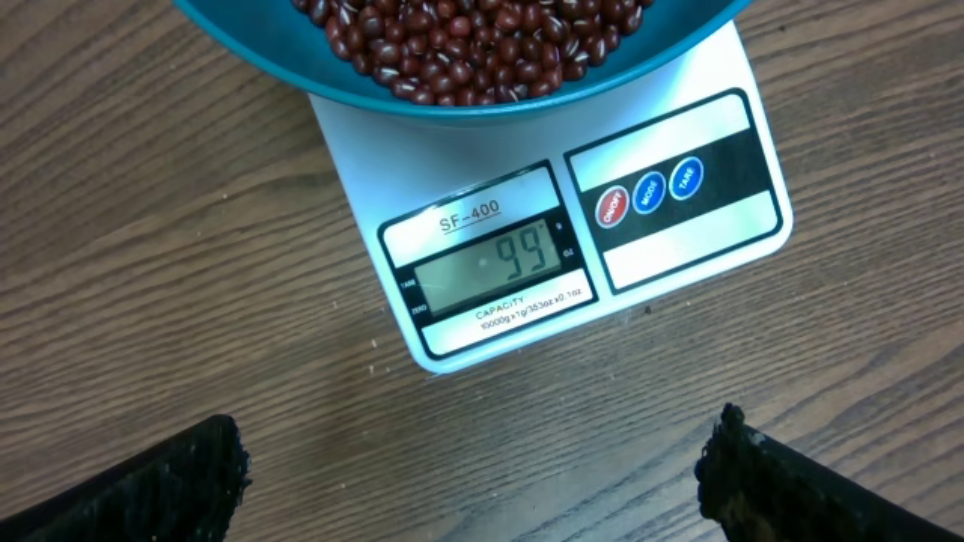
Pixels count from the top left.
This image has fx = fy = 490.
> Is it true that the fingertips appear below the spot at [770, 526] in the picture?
No
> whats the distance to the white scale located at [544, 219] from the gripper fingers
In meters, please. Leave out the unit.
0.103
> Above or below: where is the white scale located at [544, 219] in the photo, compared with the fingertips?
Above
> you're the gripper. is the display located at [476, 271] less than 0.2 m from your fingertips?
Yes
